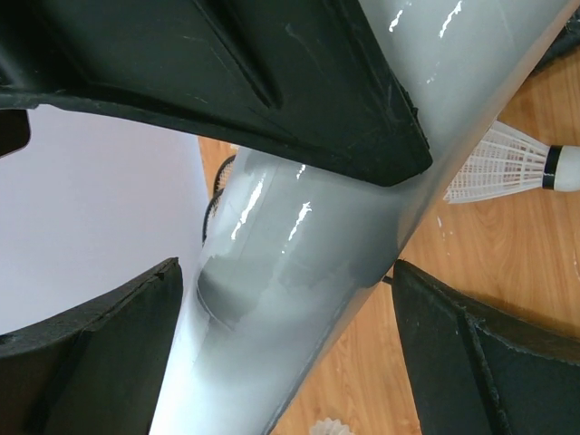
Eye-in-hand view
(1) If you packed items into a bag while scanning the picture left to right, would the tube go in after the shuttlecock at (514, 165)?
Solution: no
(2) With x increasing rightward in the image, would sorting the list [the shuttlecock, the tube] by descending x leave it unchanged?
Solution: yes
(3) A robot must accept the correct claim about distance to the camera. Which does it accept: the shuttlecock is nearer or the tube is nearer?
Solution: the tube is nearer
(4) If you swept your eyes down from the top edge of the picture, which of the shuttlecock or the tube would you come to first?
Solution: the shuttlecock
